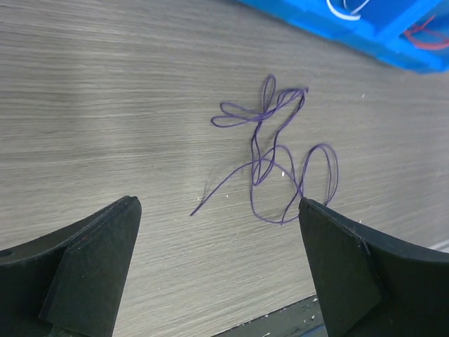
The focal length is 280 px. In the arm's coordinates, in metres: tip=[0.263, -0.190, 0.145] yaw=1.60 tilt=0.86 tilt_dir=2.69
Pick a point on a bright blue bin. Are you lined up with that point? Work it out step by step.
Bright blue bin: pixel (376, 34)
Spot straight below the gripper: (154, 172)
Offset right in the picture ≈ 0.228 m
Offset up in the picture ≈ 0.143 m
Picture right, in the arm's axes = (cos(yaw), sin(yaw)) = (cos(1.60), sin(1.60)) = (-0.029, 1.000)
Picture up, in the arm's axes = (-sin(yaw), cos(yaw)) = (-1.000, -0.029)
Move = offset right × picture right + offset up × picture up = 0.228 × (-0.029, 1.000) + 0.143 × (-1.000, -0.029) = (-0.150, 0.224) m
Goal = tip + move = (0.263, -0.190) + (-0.150, 0.224) = (0.113, 0.034) m
Length of the move = √((-0.150)² + 0.224²) = 0.270 m
Lined up (within 0.02 m)? 0.270 ≥ 0.02, so no
